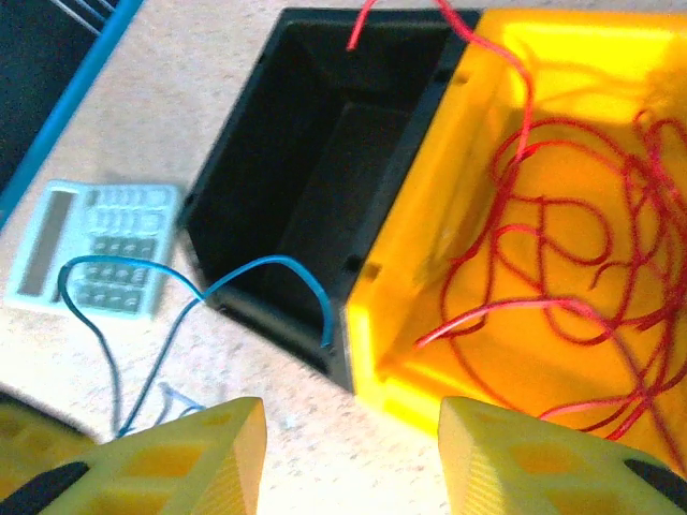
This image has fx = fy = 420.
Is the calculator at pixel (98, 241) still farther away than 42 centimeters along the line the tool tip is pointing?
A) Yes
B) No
B
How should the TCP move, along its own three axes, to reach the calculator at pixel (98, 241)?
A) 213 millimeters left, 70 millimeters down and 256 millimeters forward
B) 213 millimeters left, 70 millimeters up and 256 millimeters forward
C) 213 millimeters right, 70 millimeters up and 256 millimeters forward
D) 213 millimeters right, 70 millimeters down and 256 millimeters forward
A
